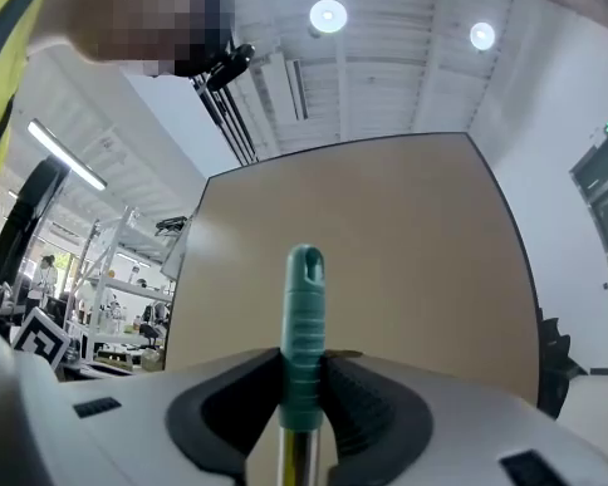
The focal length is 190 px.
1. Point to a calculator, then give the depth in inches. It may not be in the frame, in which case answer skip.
skip
2. How far off is pixel (477, 256) from whoever took this picture (inches)?
11.8 inches.
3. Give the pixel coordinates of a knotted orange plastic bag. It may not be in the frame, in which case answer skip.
skip
4. Between pixel (461, 258) and the grip at (304, 312), what's the distance (inches)? It may not be in the frame, in which case answer skip.
14.9 inches.
